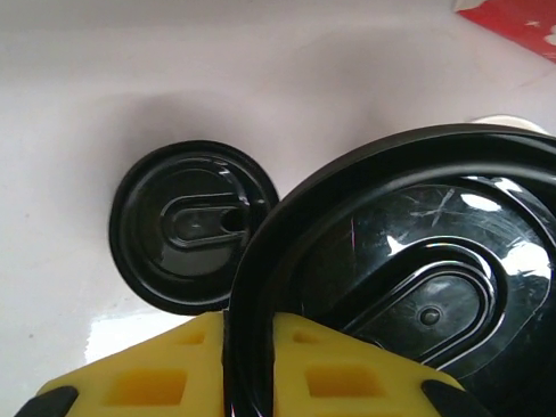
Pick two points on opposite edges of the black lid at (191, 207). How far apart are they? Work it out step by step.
Physical span ~ 8.8 cm
Endpoints: (145, 300), (223, 144)
Span in pixels = sqrt((223 - 145)**2 + (300 - 144)**2) = 174 px
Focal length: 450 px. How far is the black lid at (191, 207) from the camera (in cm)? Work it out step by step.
Distance from the camera = focal length * physical span / span in pixels = 450 * 8.8 / 174 = 22.8 cm
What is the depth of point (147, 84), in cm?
27.5
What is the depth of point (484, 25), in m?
0.313
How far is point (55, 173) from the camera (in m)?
0.266
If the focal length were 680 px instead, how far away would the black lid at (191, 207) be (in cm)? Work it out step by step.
Distance from the camera = focal length * physical span / span in pixels = 680 * 8.8 / 174 = 34.4 cm
